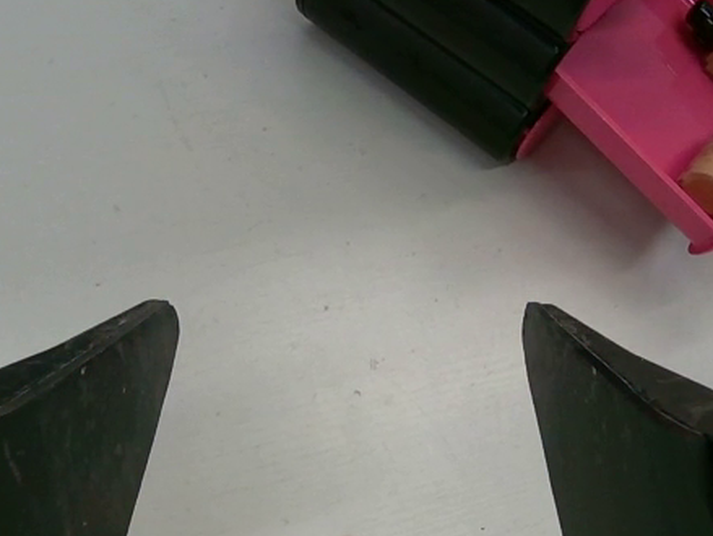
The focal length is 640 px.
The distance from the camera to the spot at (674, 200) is 14.1 in.
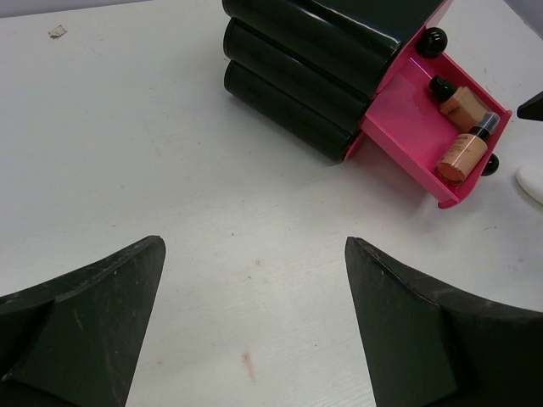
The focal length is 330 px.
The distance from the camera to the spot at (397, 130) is 15.9 in.
